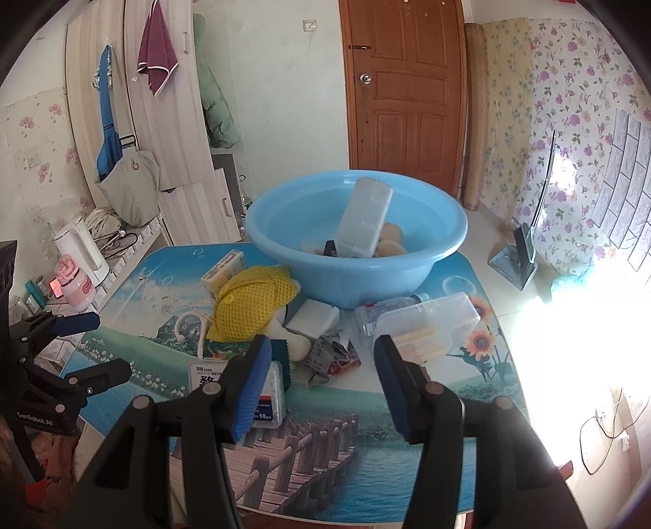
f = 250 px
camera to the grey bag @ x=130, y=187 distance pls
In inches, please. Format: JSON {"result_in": 28.1}
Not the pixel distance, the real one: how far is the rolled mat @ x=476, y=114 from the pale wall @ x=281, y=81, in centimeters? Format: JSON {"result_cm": 130.7}
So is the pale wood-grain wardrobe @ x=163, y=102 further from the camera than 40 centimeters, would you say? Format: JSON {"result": true}
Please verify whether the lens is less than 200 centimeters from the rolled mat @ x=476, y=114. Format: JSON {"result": true}
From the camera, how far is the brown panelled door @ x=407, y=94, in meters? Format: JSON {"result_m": 1.247}
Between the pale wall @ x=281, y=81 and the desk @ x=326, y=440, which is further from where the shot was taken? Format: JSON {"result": "pale wall"}
